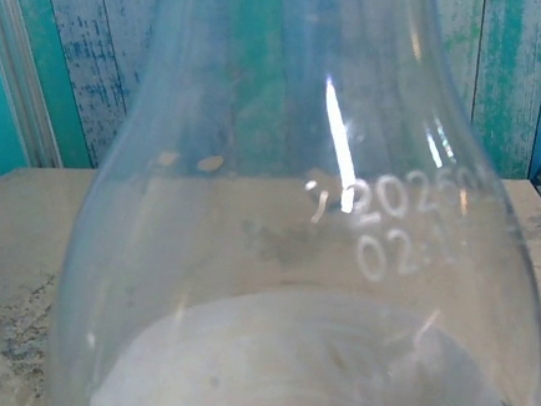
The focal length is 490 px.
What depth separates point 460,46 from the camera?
1.947 ft

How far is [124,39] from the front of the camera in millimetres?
697

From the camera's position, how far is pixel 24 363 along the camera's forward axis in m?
0.33

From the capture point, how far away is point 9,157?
2.433ft

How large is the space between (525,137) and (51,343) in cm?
58.6

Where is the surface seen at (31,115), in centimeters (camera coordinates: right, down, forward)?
(-35.8, -13.1, 75.6)

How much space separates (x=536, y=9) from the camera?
560mm

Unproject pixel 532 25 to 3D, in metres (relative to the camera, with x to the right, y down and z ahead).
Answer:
(0.309, -0.209, 0.568)

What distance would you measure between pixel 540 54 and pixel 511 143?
112mm

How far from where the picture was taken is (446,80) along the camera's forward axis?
611 millimetres

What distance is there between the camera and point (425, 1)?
0.58 metres

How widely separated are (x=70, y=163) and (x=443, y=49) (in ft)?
1.90

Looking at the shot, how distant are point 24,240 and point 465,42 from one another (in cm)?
54.7

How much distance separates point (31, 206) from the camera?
59.3 cm

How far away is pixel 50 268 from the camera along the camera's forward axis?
1.469 feet

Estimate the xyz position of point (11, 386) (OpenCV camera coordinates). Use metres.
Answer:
(-0.163, 0.116, 0.306)
